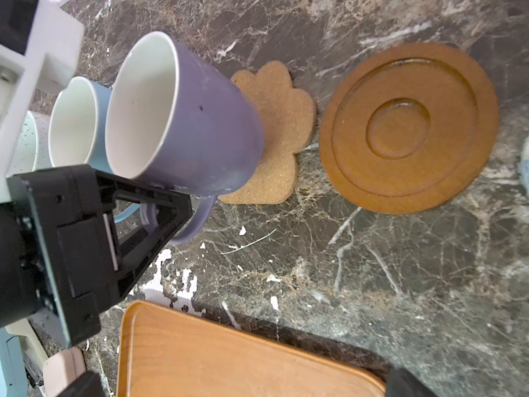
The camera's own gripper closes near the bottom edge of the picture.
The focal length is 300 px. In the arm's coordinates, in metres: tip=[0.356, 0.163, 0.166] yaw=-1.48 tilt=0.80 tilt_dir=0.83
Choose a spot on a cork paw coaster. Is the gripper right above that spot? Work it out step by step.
Cork paw coaster: pixel (284, 105)
Where the gripper would land: (359, 305)
Offset right in the image ≈ -0.052 m
Offset up in the image ≈ 0.154 m
Image right, in the arm's axes = (cos(yaw), sin(yaw)) = (cos(-1.48), sin(-1.48)) = (0.091, -0.996)
Image up, in the arm's axes = (-sin(yaw), cos(yaw)) = (0.996, 0.091)
Move = offset right × image right + offset up × image up = -0.052 × (0.091, -0.996) + 0.154 × (0.996, 0.091) = (0.149, 0.066) m
Target = tip + move = (0.356, 0.163) + (0.149, 0.066) = (0.505, 0.229) m
Distance to move = √(0.149² + 0.066²) = 0.163 m
Lined up (within 0.02 m)? 0.163 ≥ 0.02, so no
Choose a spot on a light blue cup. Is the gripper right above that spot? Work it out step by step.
Light blue cup: pixel (79, 114)
Where the gripper would land: (359, 305)
Offset right in the image ≈ -0.228 m
Offset up in the image ≈ 0.160 m
Image right, in the arm's axes = (cos(yaw), sin(yaw)) = (cos(-1.48), sin(-1.48)) = (0.091, -0.996)
Image up, in the arm's axes = (-sin(yaw), cos(yaw)) = (0.996, 0.091)
Move = offset right × image right + offset up × image up = -0.228 × (0.091, -0.996) + 0.160 × (0.996, 0.091) = (0.139, 0.242) m
Target = tip + move = (0.356, 0.163) + (0.139, 0.242) = (0.495, 0.405) m
Distance to move = √(0.139² + 0.242²) = 0.279 m
Lined up (within 0.02 m)? 0.279 ≥ 0.02, so no
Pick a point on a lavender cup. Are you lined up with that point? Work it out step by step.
Lavender cup: pixel (184, 125)
Where the gripper would land: (359, 305)
Offset right in the image ≈ -0.061 m
Offset up in the image ≈ 0.104 m
Image right, in the arm's axes = (cos(yaw), sin(yaw)) = (cos(-1.48), sin(-1.48)) = (0.091, -0.996)
Image up, in the arm's axes = (-sin(yaw), cos(yaw)) = (0.996, 0.091)
Move = offset right × image right + offset up × image up = -0.061 × (0.091, -0.996) + 0.104 × (0.996, 0.091) = (0.098, 0.070) m
Target = tip + move = (0.356, 0.163) + (0.098, 0.070) = (0.454, 0.233) m
Distance to move = √(0.098² + 0.070²) = 0.120 m
Lined up (within 0.02 m)? 0.120 ≥ 0.02, so no
